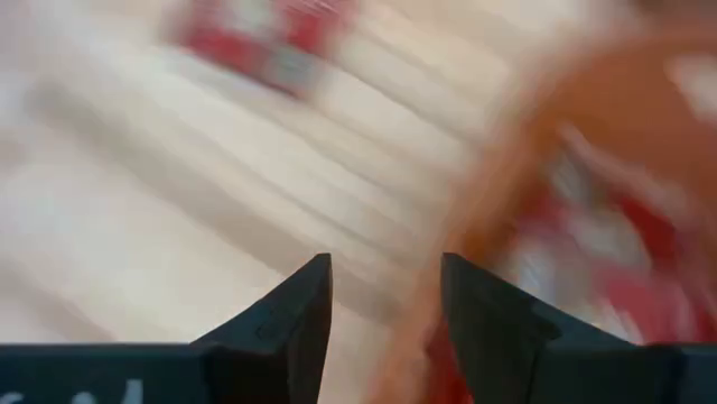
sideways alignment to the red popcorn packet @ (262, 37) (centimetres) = 7.8 to the left
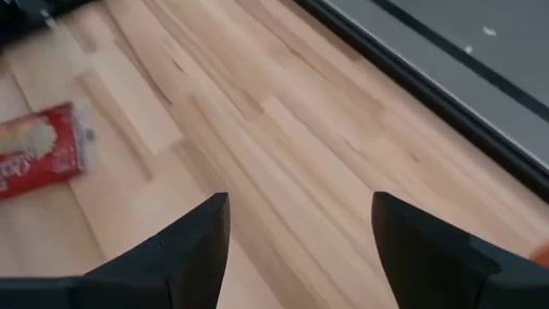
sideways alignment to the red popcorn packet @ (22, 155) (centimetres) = 30.0 to the left
